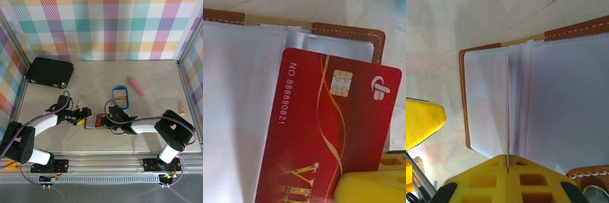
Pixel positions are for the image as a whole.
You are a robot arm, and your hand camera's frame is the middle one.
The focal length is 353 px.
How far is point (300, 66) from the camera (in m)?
0.146
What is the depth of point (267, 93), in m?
0.146
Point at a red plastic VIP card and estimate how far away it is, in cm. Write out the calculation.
Position in the image: (323, 147)
Opposite edges: (266, 137), (380, 160)
Span in pixels = √((380 - 266)² + (160 - 137)²) = 116 px
Actual span ≈ 5.3 cm
Depth = focal length · actual span / span in pixels = 353 · 5.3 / 116 = 16.1 cm
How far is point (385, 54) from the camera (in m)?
0.245
